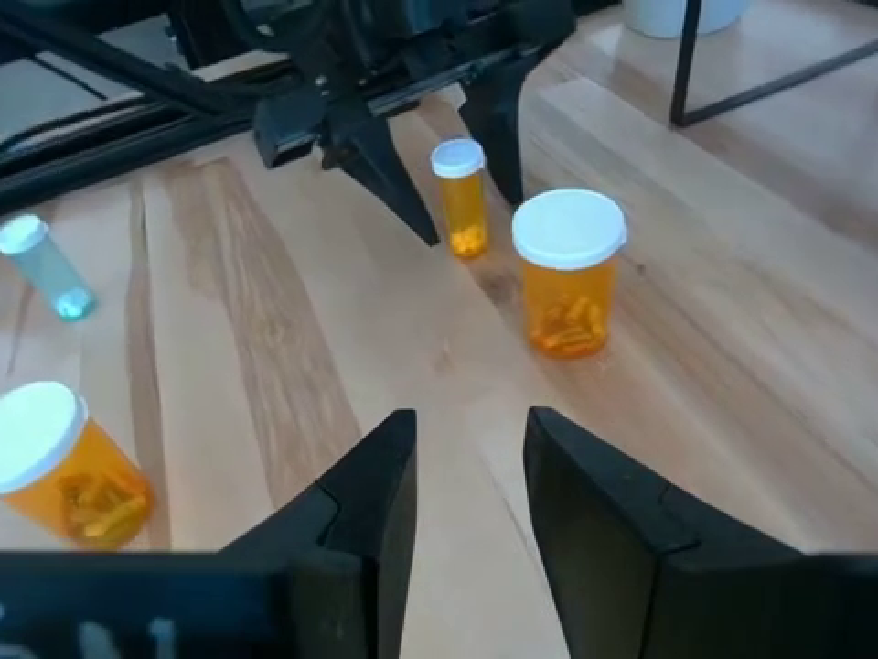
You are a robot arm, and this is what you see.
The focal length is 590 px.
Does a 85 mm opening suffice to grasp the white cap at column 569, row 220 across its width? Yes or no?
yes
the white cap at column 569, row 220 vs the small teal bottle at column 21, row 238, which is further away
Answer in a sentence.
Of the white cap at column 569, row 220 and the small teal bottle at column 21, row 238, the more distant from the viewpoint is the small teal bottle.
